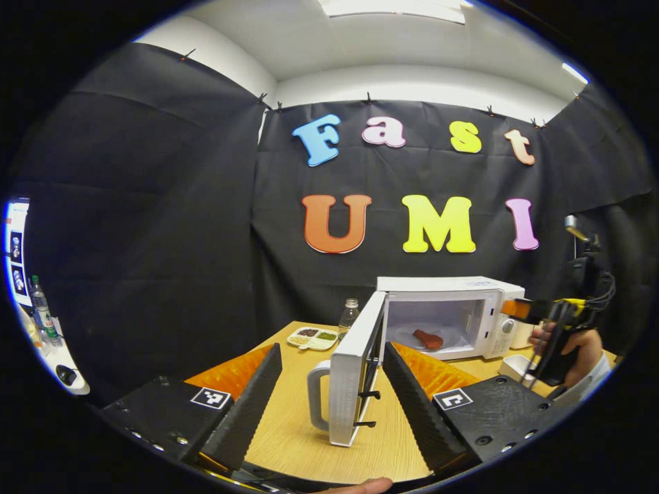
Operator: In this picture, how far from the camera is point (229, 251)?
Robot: Around 84.7 centimeters
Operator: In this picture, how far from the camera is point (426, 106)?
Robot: Around 93.2 centimeters
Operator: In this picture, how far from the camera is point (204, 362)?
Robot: Around 65.6 centimeters
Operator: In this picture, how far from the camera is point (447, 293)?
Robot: Around 43.8 centimeters
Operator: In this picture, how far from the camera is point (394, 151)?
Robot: Around 96.0 centimeters
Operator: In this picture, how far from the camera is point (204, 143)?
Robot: Around 71.4 centimeters
